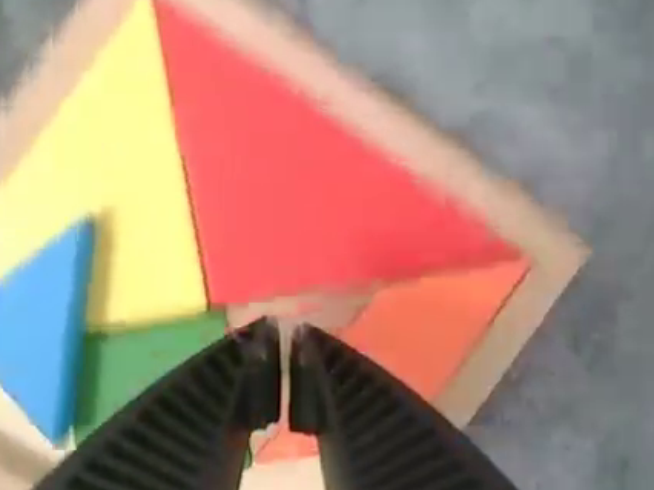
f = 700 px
Query: Give me the depth of the point at (501,68). Report lengths in millimetres. Say it as you would aloud.
Result: One hundred sixty-three millimetres
Query: Please compare the point at (232,392) and the point at (590,404) and say which is nearer to the camera.
Result: The point at (232,392)
Query: Along the viewing direction, how far away is the point at (363,221)? Report lengths in millimetres. Say it as you would aloud.
Result: One hundred fifty-two millimetres
Query: Distance from the point at (501,68) to the point at (590,404)? Report lengths in millimetres. Say it as you would aloud.
Result: Eighty-four millimetres
Query: Compute the depth of the point at (594,163) in camera coordinates. Report lengths in millimetres. Say it as you would aloud.
Result: One hundred sixty-eight millimetres
Query: How much distance separates the camera from the point at (608,177)? Report lengths in millimetres. Say it as you would aloud.
Result: One hundred sixty-eight millimetres
Query: Could you estimate how far the point at (212,306) is from the camera? Report lengths in millimetres. Say it as you would aloud.
Result: One hundred forty-nine millimetres
